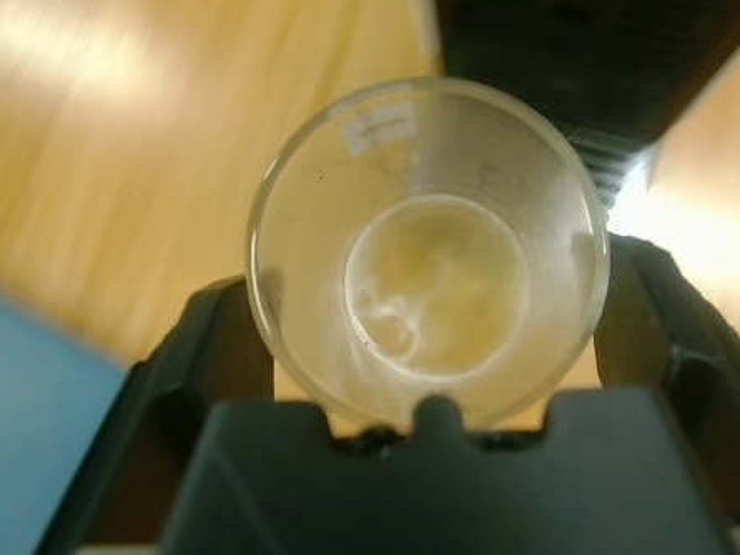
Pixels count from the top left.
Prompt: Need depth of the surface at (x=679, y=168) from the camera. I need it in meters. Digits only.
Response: 0.189

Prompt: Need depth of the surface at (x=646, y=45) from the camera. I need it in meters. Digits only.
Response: 0.126

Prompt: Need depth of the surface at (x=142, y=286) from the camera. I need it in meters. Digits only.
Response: 0.228

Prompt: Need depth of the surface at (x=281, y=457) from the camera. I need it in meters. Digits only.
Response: 0.054

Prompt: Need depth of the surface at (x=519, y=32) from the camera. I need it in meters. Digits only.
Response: 0.139

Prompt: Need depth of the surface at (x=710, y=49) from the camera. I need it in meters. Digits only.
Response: 0.119

